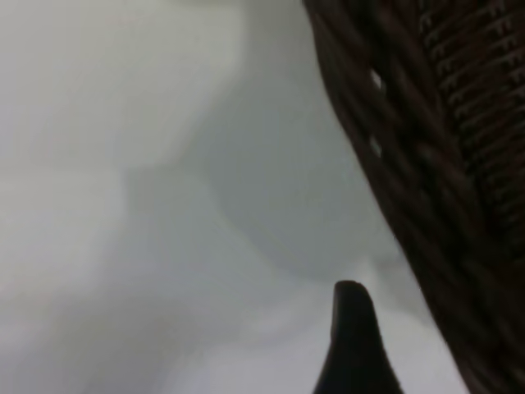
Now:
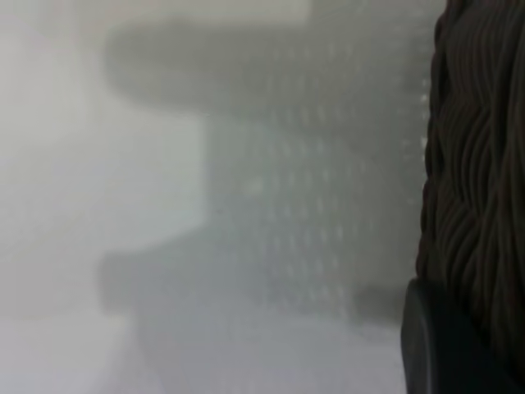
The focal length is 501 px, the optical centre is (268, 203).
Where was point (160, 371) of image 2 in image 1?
[238, 211]
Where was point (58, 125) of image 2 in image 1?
out of view
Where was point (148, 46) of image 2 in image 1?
out of view
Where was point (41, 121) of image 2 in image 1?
out of view
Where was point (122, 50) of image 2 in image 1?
out of view
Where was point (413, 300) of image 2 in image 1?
on the gripper
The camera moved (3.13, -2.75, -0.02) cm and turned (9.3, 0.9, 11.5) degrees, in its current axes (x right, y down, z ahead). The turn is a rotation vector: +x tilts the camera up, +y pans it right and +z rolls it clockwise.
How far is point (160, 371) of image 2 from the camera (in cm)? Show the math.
Match in image 1: (238, 211)
Lens distortion: small
With the camera's turn undone = (238, 211) rotated by (-9.3, -0.9, -11.5) degrees = (240, 300)
Disparity in x = 240 - 160 = 80 px
Pixels from centre = 240 - 268 = -28 px
Depth = (focal length * move right - pixels from centre * move ahead) / disparity = (501 * 3.13 - (-28) * (-0.02)) / 80 = (1568.13 - 0.56) / 80 = 1567.57 / 80 = 19.6 cm
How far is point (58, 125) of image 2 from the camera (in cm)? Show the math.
Match in image 1: out of view, so can't triangulate
Depth ~ 17.8 cm
